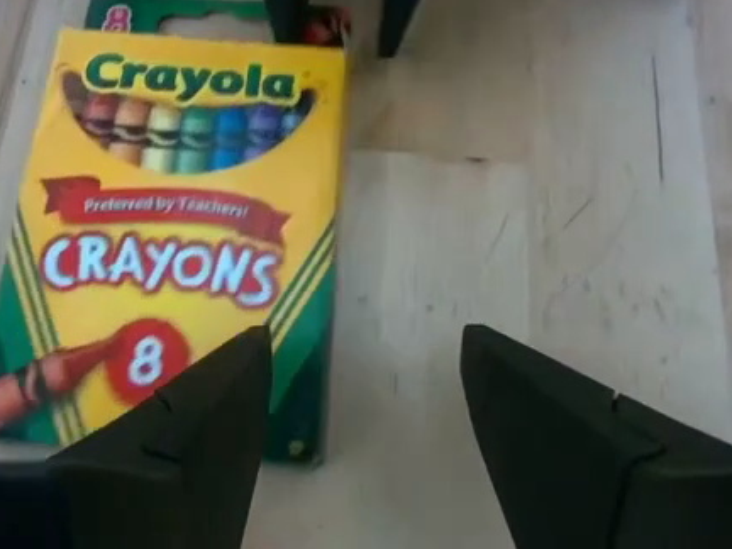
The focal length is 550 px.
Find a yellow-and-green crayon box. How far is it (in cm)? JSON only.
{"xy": [171, 244], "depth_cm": 11.9}
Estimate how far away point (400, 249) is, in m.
0.130
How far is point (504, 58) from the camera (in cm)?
14.4
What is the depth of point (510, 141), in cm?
13.8
